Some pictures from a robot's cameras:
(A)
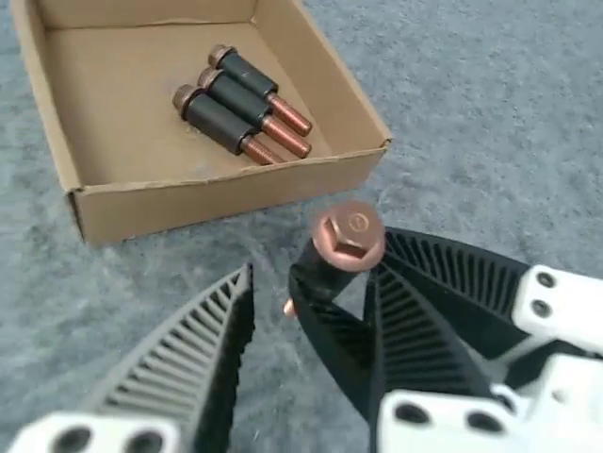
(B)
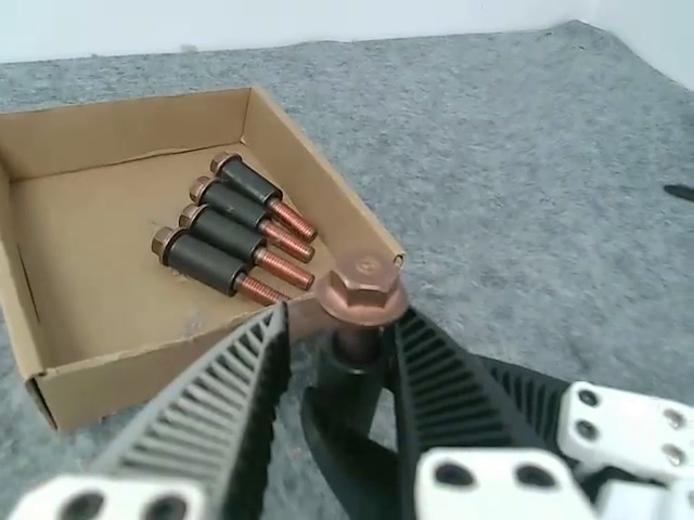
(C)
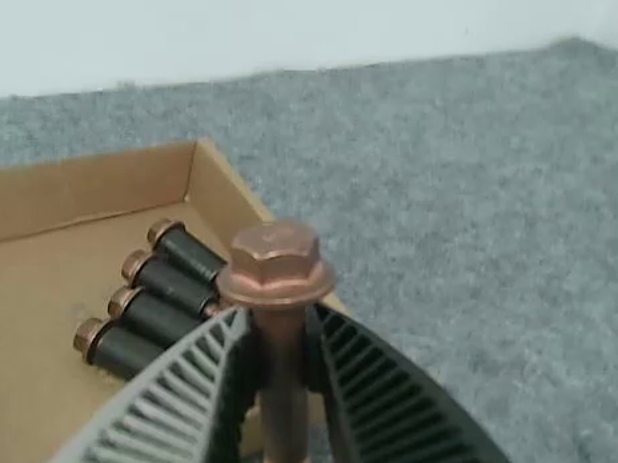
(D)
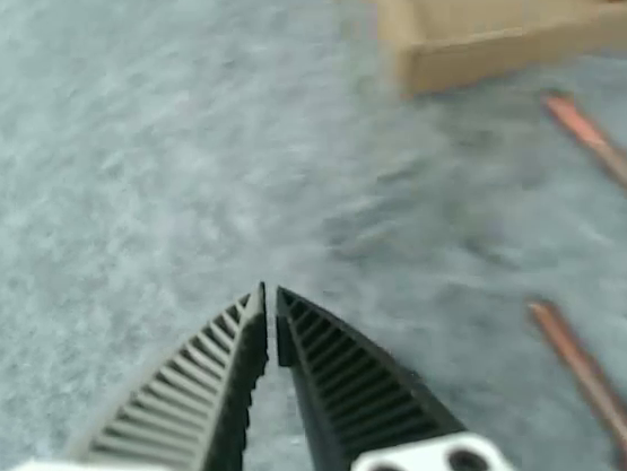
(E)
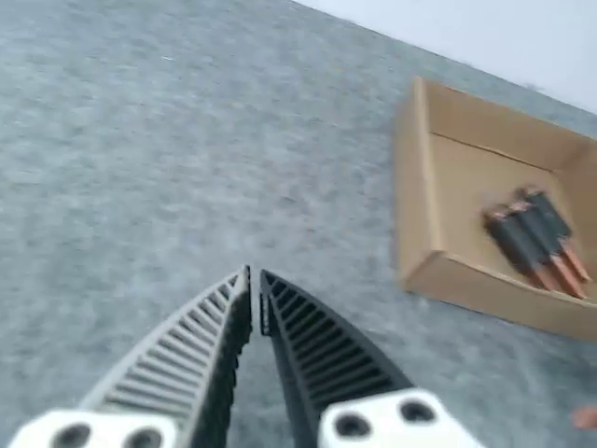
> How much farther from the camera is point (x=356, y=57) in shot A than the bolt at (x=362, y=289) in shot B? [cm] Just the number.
26.7
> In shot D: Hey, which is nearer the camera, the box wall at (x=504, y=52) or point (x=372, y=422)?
point (x=372, y=422)
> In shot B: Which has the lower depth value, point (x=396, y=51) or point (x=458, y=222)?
point (x=458, y=222)
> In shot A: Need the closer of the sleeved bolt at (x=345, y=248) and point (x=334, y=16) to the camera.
sleeved bolt at (x=345, y=248)
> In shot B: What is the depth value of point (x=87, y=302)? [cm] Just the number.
27.2
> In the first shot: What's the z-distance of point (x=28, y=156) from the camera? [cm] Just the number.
23.3
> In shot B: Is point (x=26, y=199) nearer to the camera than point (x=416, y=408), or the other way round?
point (x=416, y=408)
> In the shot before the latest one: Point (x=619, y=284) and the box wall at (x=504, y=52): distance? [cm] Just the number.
10.2
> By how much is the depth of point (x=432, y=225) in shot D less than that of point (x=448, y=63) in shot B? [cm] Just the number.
36.9
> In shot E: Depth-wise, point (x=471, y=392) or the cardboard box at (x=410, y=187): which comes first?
point (x=471, y=392)
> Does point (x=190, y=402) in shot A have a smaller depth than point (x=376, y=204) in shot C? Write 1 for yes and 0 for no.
1
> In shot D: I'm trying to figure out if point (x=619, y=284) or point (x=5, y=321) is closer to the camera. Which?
point (x=619, y=284)
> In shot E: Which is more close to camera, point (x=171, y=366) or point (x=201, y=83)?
point (x=171, y=366)
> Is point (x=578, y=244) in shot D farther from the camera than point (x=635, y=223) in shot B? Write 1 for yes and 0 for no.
0
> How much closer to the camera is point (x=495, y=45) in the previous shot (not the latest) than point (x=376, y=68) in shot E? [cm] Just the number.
20.9
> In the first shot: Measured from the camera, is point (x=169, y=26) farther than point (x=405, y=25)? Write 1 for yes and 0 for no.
0
